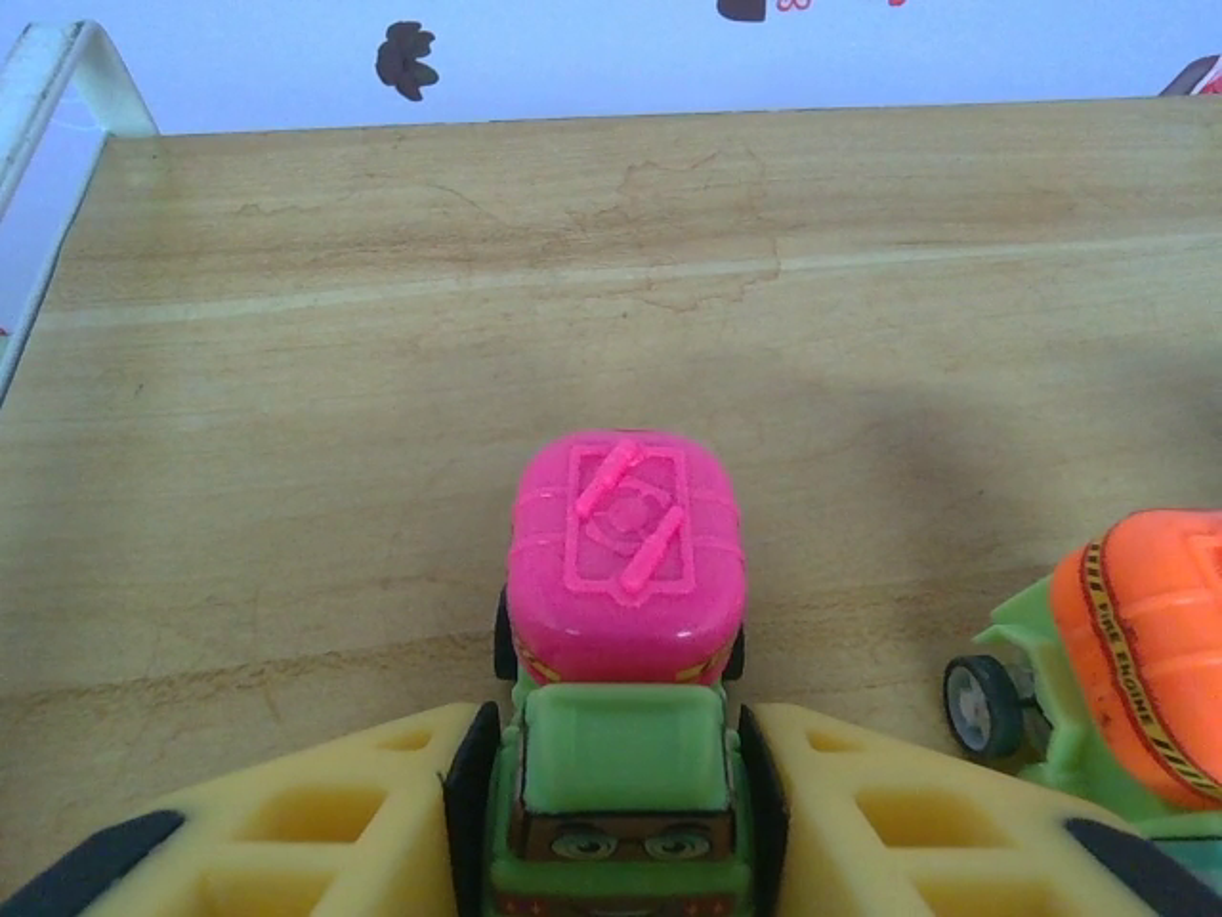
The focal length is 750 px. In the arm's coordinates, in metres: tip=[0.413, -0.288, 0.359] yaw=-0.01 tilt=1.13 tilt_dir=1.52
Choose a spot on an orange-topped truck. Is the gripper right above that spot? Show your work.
Orange-topped truck: at (1127, 660)
Spot straight below the gripper: (619, 692)
Offset right in the image ≈ 0.051 m
Offset up in the image ≈ -0.002 m
Image right, in the arm's axes = (cos(yaw), sin(yaw)) = (cos(-0.01), sin(-0.01)) = (1.000, -0.010)
Image up, in the arm's axes = (-sin(yaw), cos(yaw)) = (0.010, 1.000)
Move = offset right · image right + offset up · image up = 0.051 · (1.000, -0.010) + (-0.002) · (0.010, 1.000) = (0.051, -0.003) m
Target = tip + move = (0.413, -0.288) + (0.051, -0.003) = (0.464, -0.291) m
Length of the move = √(0.051² + (-0.003)²) = 0.051 m
Lined up (within 0.02 m)? 0.051 ≥ 0.02, so no
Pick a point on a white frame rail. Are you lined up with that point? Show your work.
White frame rail: at (48, 117)
Spot straight below the gripper: (619, 692)
Offset right in the image ≈ -0.103 m
Offset up in the image ≈ 0.093 m
Image right, in the arm's axes = (cos(yaw), sin(yaw)) = (cos(-0.01), sin(-0.01)) = (1.000, -0.010)
Image up, in the arm's axes = (-sin(yaw), cos(yaw)) = (0.010, 1.000)
Move = offset right · image right + offset up · image up = -0.103 · (1.000, -0.010) + 0.093 · (0.010, 1.000) = (-0.102, 0.094) m
Target = tip + move = (0.413, -0.288) + (-0.102, 0.094) = (0.311, -0.194) m
Length of the move = √((-0.102)² + 0.094²) = 0.139 m
Lined up (within 0.02 m)? 0.139 ≥ 0.02, so no
